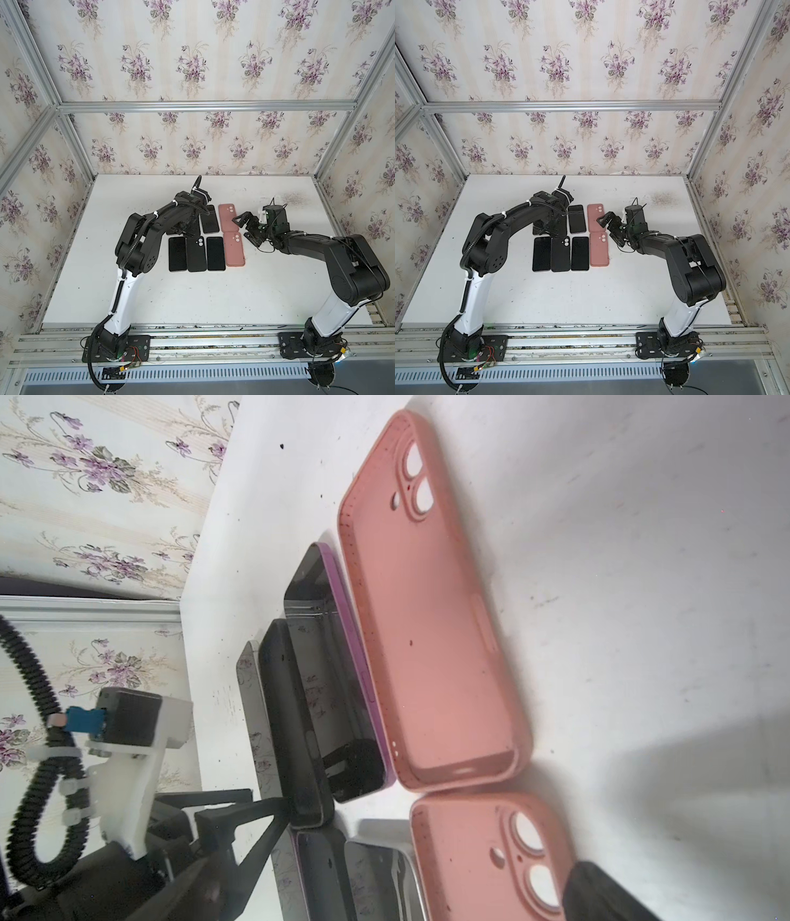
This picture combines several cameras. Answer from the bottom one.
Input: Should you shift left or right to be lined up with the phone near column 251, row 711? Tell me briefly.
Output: left
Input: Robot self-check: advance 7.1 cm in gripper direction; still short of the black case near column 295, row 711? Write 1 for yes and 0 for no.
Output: 1
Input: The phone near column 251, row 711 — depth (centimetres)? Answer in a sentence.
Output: The phone near column 251, row 711 sits about 37 cm away.
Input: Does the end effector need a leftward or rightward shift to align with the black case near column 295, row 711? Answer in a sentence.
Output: For the black case near column 295, row 711, it's left.
